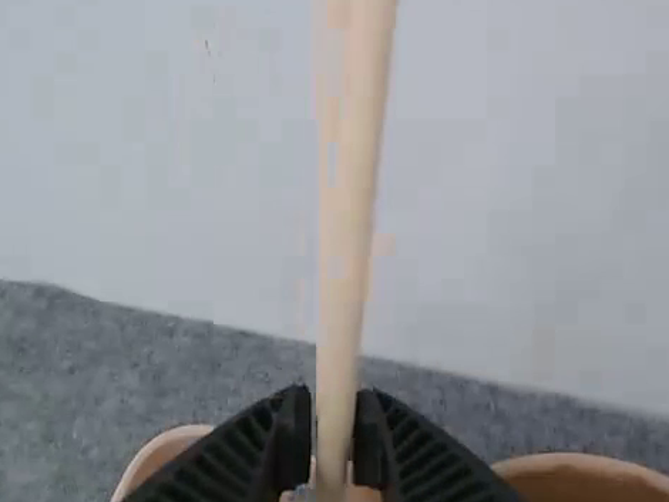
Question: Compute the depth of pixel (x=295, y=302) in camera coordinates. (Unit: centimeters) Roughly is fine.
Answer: 36 centimeters.

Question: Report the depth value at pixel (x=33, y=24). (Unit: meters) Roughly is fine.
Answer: 0.28 meters.

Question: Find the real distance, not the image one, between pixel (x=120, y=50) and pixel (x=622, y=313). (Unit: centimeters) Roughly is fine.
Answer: 26 centimeters.

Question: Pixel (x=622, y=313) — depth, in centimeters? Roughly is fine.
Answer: 31 centimeters.

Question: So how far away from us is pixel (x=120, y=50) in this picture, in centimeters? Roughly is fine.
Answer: 28 centimeters.

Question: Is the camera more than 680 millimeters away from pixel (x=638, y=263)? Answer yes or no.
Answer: No.

